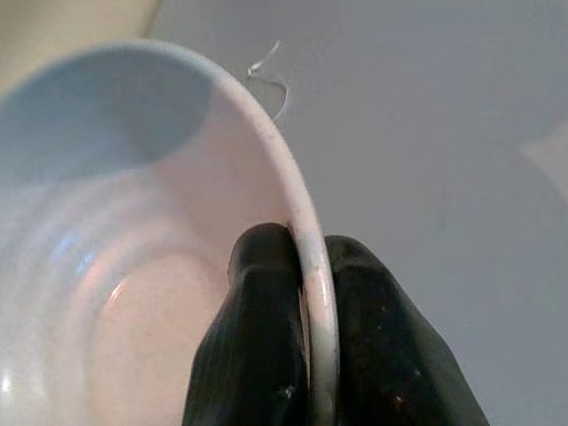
- Depth of the bowl at [84, 288] from the viewer (cm)? (Use "None" if it's out of view.)
= 15.6
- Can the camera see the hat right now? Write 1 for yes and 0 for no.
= 0
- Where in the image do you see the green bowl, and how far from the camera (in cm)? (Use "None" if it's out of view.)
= None
